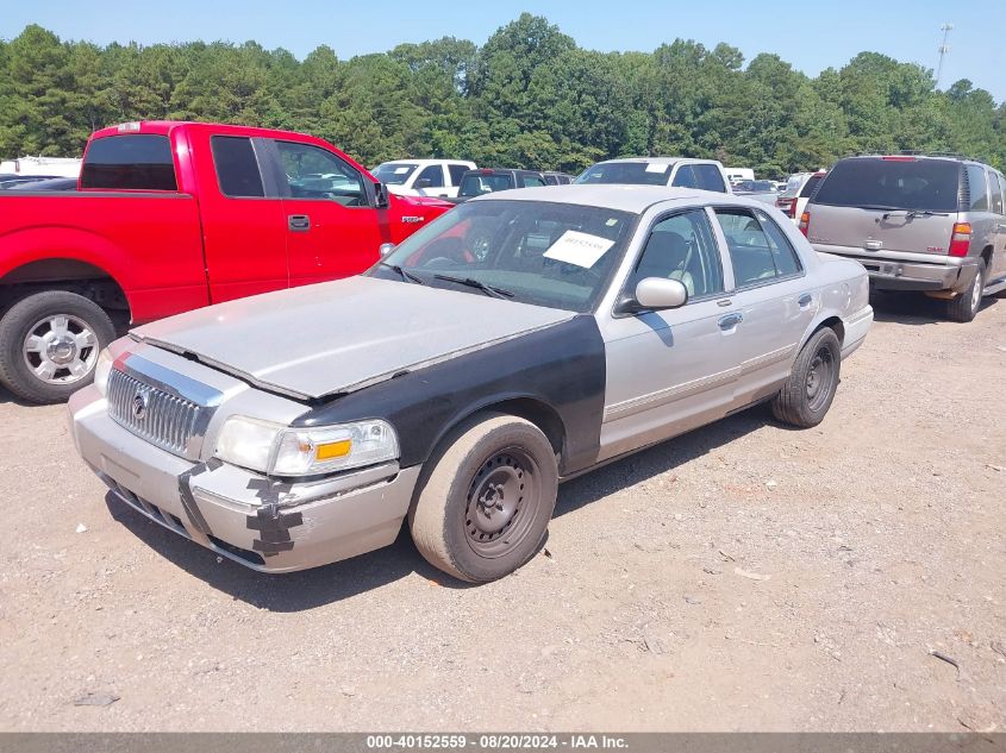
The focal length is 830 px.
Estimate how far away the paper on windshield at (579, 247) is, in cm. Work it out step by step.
Opposite edges: (543, 255), (614, 242)
True size: about 38.3 cm
Apparent size = sqrt((614 - 543)^2 + (255 - 242)^2) = 72 px
Distance from the camera = focal length * true size / apparent size = 830 * 38.3 / 72 = 441.5 cm
